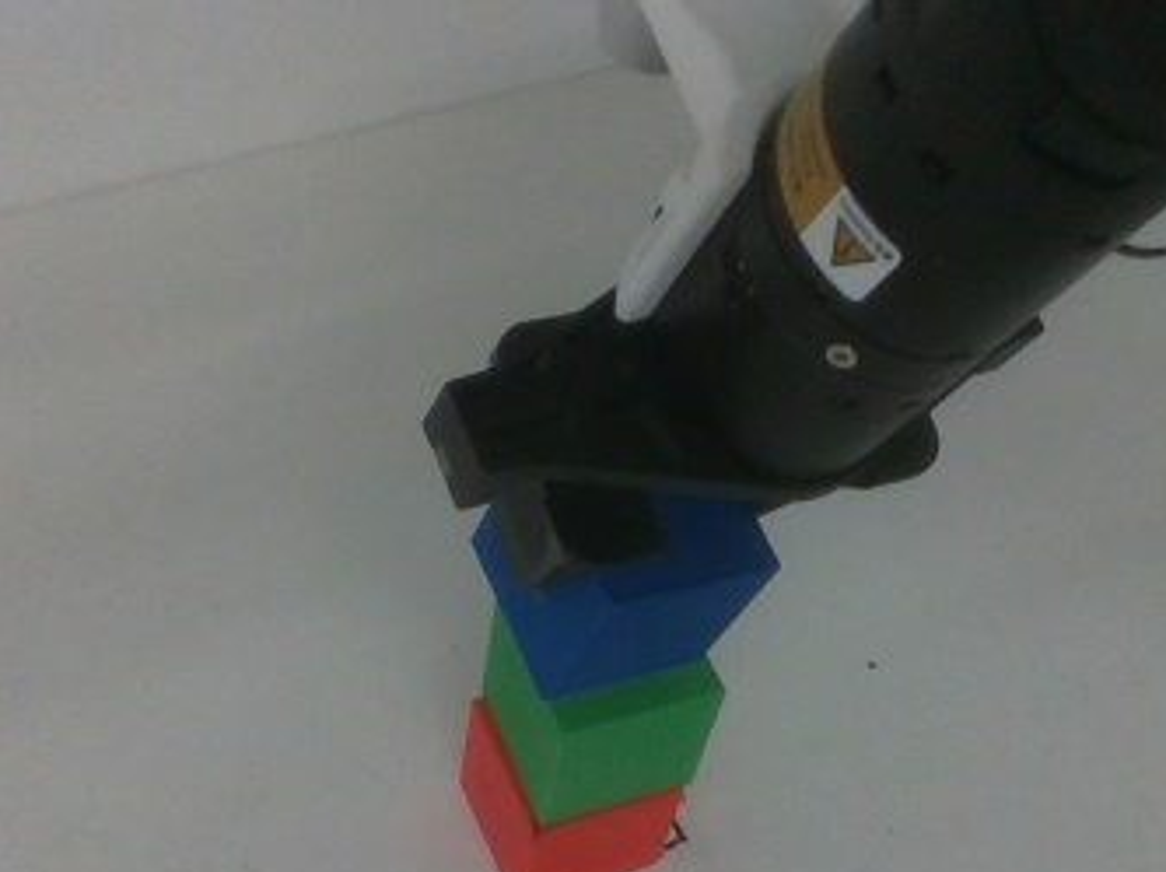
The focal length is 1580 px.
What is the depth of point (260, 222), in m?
0.652
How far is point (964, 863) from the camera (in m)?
0.520
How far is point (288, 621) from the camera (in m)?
0.541
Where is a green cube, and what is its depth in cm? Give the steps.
Position in the image: (607, 747)
Endpoints: (491, 712), (700, 759)
Size in pixels = sqrt((700 - 491)^2 + (759 - 712)^2) = 214 px
Physical size: about 6.0 cm
Distance from the camera = focal length * physical size / size in pixels = 1580 * 6.0 / 214 = 44.3 cm
